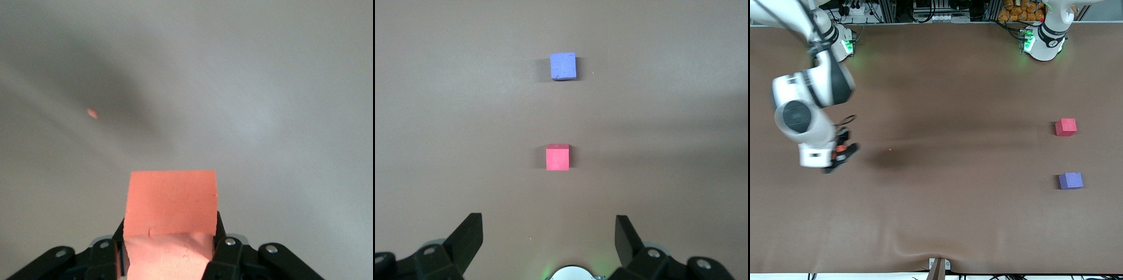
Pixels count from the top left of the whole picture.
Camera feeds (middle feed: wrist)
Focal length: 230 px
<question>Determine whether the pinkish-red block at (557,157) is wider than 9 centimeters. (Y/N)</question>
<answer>N</answer>
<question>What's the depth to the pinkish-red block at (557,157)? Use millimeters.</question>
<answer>599 millimeters or so.</answer>
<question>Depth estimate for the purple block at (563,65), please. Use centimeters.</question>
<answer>55.1 centimeters or so.</answer>
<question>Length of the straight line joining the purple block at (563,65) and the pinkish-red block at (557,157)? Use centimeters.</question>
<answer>23.3 centimeters or so.</answer>
